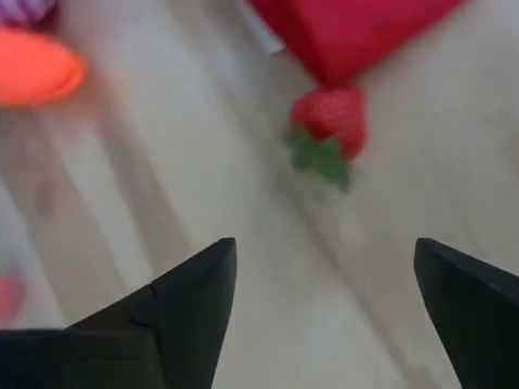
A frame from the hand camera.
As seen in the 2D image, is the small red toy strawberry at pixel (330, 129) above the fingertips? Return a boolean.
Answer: True
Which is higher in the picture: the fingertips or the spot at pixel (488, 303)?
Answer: The fingertips
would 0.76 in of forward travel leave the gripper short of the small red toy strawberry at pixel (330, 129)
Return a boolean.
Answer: True
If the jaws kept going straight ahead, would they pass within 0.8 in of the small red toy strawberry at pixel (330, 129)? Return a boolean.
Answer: False
